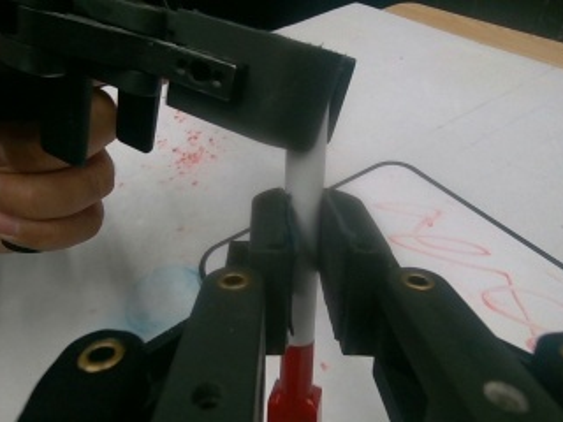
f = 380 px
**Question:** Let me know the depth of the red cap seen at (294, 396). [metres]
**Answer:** The camera is 0.107 metres from the red cap seen at (294, 396).

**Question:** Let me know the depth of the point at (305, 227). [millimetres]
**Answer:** It's about 95 millimetres away.

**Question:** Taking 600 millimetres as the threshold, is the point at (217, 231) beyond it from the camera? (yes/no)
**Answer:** no

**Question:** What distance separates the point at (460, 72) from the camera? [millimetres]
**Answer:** Estimated at 362 millimetres.

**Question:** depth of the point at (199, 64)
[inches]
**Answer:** Roughly 3.4 inches.

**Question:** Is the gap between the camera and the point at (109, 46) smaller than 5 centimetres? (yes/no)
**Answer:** no

